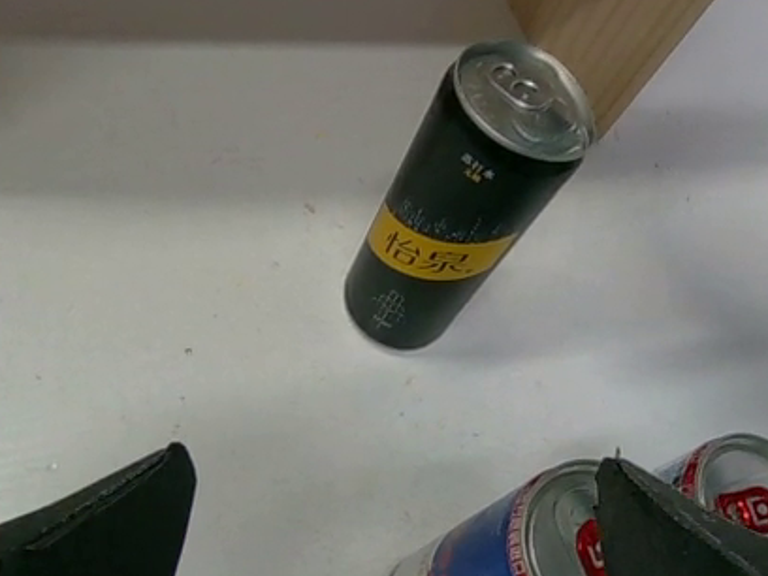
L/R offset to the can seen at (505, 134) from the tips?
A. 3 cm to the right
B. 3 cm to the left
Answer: A
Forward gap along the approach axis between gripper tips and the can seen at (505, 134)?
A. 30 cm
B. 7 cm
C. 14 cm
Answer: C
